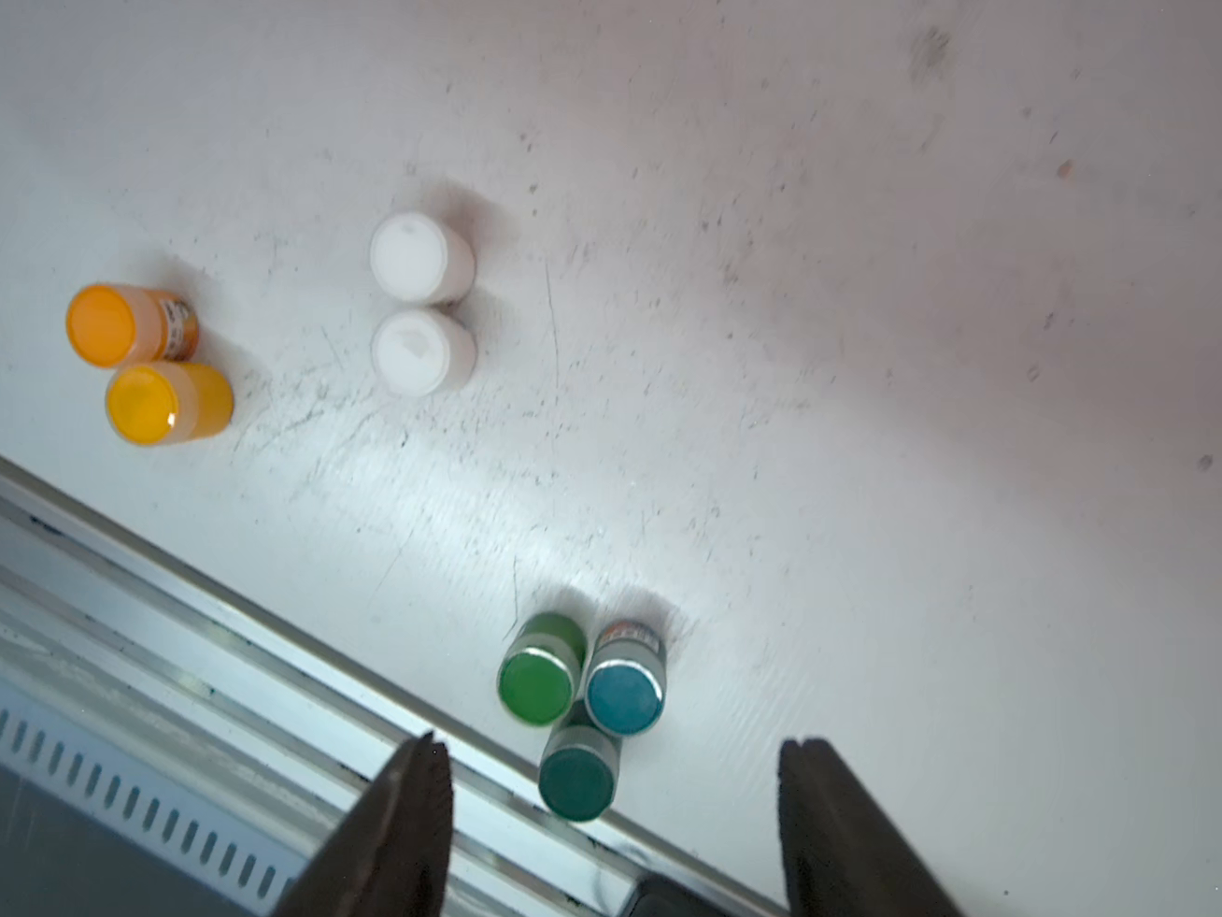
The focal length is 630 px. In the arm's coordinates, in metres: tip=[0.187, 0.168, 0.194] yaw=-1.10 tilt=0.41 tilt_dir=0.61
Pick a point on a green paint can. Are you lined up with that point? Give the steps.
Green paint can: at (578, 768)
Where the gripper would land: (656, 511)
Gap right in the image: about -0.030 m
Gap up in the image: about -0.092 m
Image right, in the arm's axes = (cos(yaw), sin(yaw)) = (cos(-1.10), sin(-1.10)) = (0.454, -0.891)
Image up, in the arm's axes = (-sin(yaw), cos(yaw)) = (0.891, 0.454)
Move = gap right * image right + gap up * image up = -0.030 * (0.454, -0.891) + (-0.092) * (0.891, 0.454) = (-0.096, -0.015) m
New position = tip + move = (0.187, 0.168) + (-0.096, -0.015) = (0.091, 0.153) m
Distance to move = sqrt((-0.096)^2 + (-0.015)^2) = 0.097 m
Lined up (within 0.02 m)? 0.097 >= 0.02, so no
